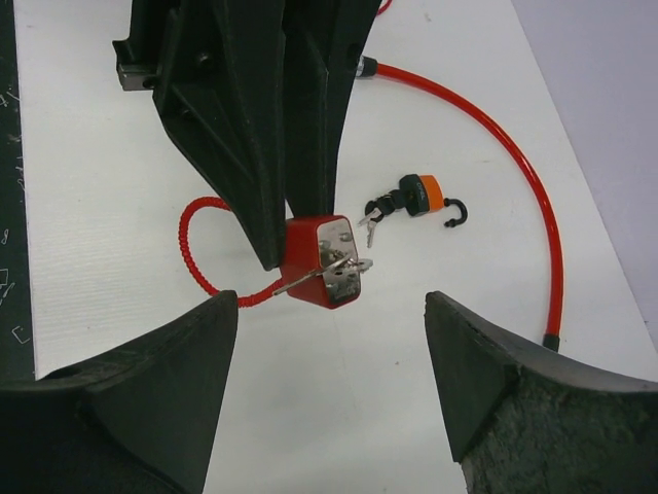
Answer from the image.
- If I'm looking through this camera, how far away is point (507, 257)? Use cm.
- 49.3 centimeters.
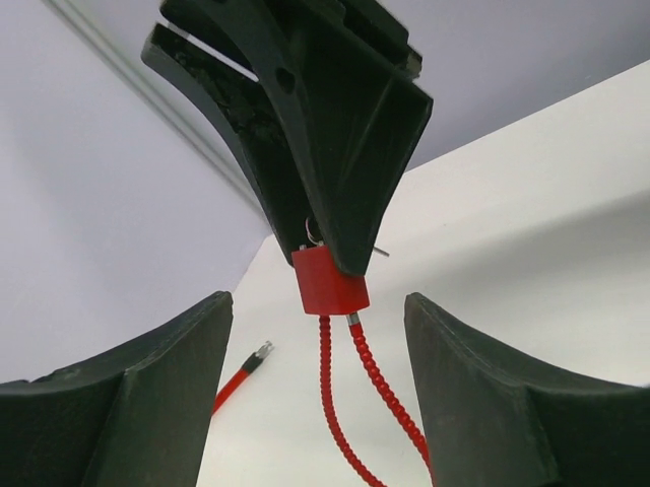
- If I'm looking through this camera, how far away is point (456, 378)? Use cm.
- 9.0 centimeters.
